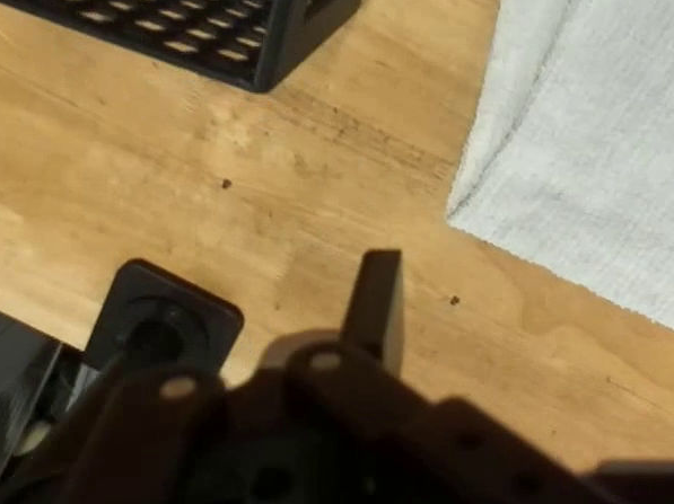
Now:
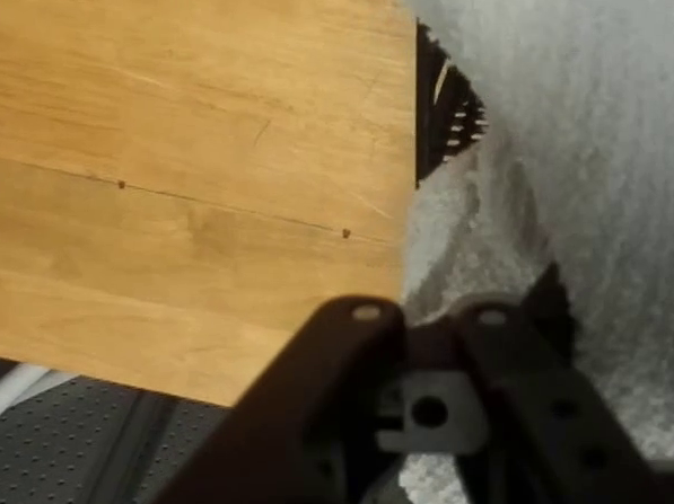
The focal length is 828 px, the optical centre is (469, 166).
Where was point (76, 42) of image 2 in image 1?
out of view
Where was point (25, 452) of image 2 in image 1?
out of view
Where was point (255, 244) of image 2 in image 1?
out of view
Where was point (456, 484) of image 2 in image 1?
moved
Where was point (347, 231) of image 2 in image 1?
out of view
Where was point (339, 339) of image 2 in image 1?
on the gripper
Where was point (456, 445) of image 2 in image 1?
on the gripper
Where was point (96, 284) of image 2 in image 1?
out of view
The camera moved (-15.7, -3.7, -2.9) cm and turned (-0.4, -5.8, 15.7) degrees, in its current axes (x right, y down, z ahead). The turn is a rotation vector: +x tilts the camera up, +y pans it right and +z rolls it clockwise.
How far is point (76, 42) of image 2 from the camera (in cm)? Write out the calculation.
Match in image 1: out of view, so can't triangulate
Estimated depth ≈ 44.9 cm
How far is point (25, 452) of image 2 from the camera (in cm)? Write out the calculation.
Match in image 1: out of view, so can't triangulate
Estimated depth ≈ 105.1 cm
